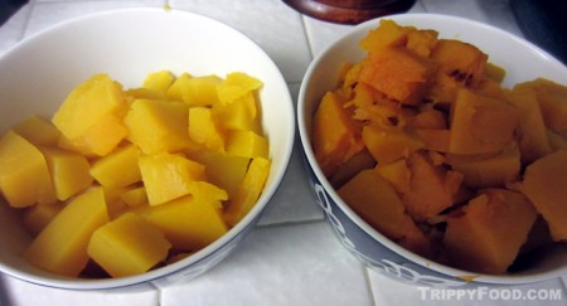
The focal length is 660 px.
Question: Of the two, the pale yellow squash cube near (69, 234) and the ceramic tile near (292, 189), which is closest to the camera? Reply in plain English.
Answer: Of the pale yellow squash cube near (69, 234) and the ceramic tile near (292, 189), the one in front from the camera's view is the pale yellow squash cube.

Question: How far away from the viewer does the cubed pumpkin pieces near (489, 231) sit? Reply in plain English.
Answer: The cubed pumpkin pieces near (489, 231) sit 30.2 cm from the camera.

Question: Not the pixel distance, the real one: how far is the cubed pumpkin pieces near (489, 231) from the pale yellow squash cube near (69, 234)? Reply in plain English.
Answer: From the cubed pumpkin pieces near (489, 231) to the pale yellow squash cube near (69, 234) it is 19.2 cm.

Question: Estimate how far from the lens the spot at pixel (0, 37) is. Reply in plain English.
Answer: The spot at pixel (0, 37) sits 44.9 cm from the camera.

Question: need distance the ceramic tile near (292, 189) to the spot at pixel (0, 37)
Reply in plain English.
Answer: The real-world distance between the ceramic tile near (292, 189) and the spot at pixel (0, 37) is approximately 23.1 cm.

Question: From the camera, how far is the spot at pixel (188, 64)? Reply in plain English.
Answer: Measured from the camera, the spot at pixel (188, 64) is 39.5 cm away.

Question: Is the spot at pixel (309, 42) less than 99 cm from the camera? Write 1 for yes and 0 for no.
Answer: 1

